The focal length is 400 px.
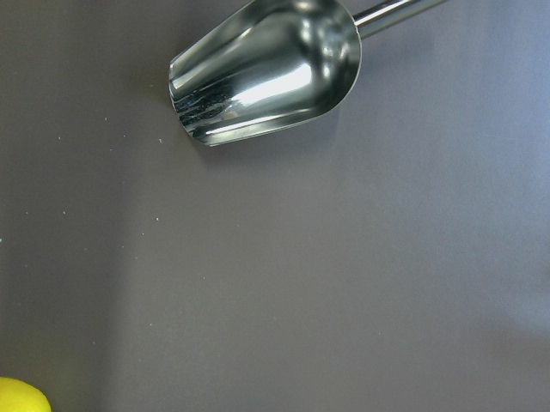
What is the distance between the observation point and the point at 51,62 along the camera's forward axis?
0.982 feet

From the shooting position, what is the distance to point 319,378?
34.6 cm

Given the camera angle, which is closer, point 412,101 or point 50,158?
point 50,158

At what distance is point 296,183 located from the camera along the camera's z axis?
1.095ft

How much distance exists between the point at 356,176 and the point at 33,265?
0.878ft

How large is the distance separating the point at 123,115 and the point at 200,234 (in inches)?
4.38

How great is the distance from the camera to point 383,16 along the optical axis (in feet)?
0.954

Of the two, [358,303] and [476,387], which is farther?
[476,387]

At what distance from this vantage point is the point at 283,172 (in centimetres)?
33.1

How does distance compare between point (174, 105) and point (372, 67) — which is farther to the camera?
point (372, 67)

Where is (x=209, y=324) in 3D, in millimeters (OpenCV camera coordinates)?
(-55, 100, 329)

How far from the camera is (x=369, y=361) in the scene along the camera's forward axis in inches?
13.88

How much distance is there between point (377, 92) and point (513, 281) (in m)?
0.217

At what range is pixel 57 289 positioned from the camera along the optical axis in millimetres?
309

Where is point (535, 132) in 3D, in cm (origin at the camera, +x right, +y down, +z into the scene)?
(23.9, -6.7, 36.5)

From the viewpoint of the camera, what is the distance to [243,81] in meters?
0.297

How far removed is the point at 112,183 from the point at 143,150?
35mm

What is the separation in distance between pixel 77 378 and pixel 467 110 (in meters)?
0.398

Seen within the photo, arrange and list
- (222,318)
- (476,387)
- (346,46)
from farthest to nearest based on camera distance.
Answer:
(476,387), (222,318), (346,46)

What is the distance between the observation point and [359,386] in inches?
13.87

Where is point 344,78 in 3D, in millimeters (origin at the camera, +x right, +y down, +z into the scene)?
(51, -95, 299)

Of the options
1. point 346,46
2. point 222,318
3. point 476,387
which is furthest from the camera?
point 476,387

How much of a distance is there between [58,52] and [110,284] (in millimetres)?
182
